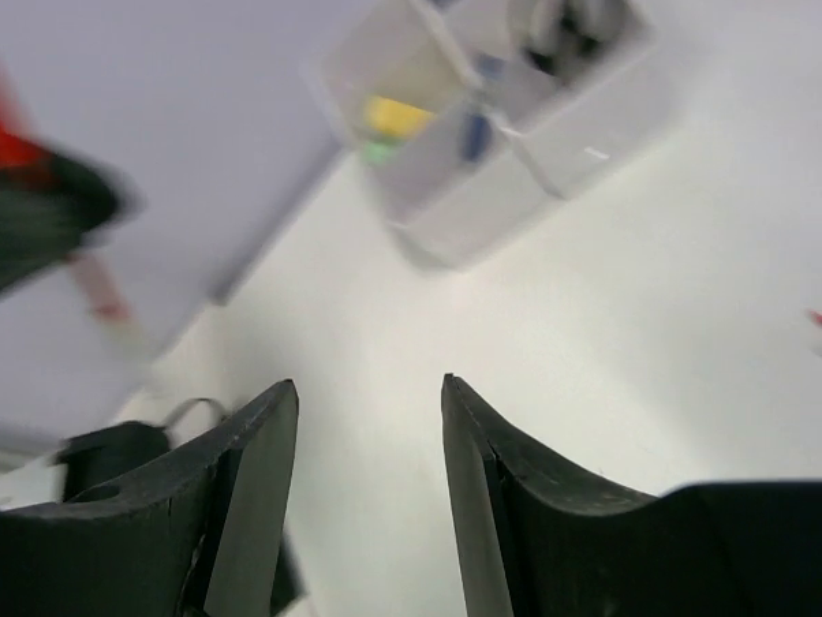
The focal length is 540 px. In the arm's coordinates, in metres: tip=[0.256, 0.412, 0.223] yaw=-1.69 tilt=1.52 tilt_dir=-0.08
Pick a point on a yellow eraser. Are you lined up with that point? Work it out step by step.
Yellow eraser: pixel (395, 119)
Where the gripper would land, going straight down: (617, 531)
Error right in the picture ≈ -0.043 m
Error up in the picture ≈ 0.253 m
Picture right, in the arm's axes = (cos(yaw), sin(yaw)) = (cos(-1.69), sin(-1.69)) = (-0.119, -0.993)
Picture up, in the arm's axes = (-sin(yaw), cos(yaw)) = (0.993, -0.119)
Move = error right × picture right + error up × picture up = -0.043 × (-0.119, -0.993) + 0.253 × (0.993, -0.119) = (0.256, 0.013) m
Goal = tip + move = (0.256, 0.412) + (0.256, 0.013) = (0.512, 0.425) m
Length of the move = √(0.256² + 0.013²) = 0.256 m
Lined up (within 0.02 m)? 0.256 ≥ 0.02, so no
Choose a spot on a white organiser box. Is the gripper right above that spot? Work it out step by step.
White organiser box: pixel (410, 51)
Where the gripper would land, going straight down: (617, 531)
Error right in the picture ≈ -0.018 m
Error up in the picture ≈ 0.293 m
Picture right, in the arm's axes = (cos(yaw), sin(yaw)) = (cos(-1.69), sin(-1.69)) = (-0.119, -0.993)
Picture up, in the arm's axes = (-sin(yaw), cos(yaw)) = (0.993, -0.119)
Move = error right × picture right + error up × picture up = -0.018 × (-0.119, -0.993) + 0.293 × (0.993, -0.119) = (0.293, -0.017) m
Goal = tip + move = (0.256, 0.412) + (0.293, -0.017) = (0.549, 0.395) m
Length of the move = √(0.293² + (-0.017)²) = 0.293 m
Lined up (within 0.02 m)? 0.293 ≥ 0.02, so no
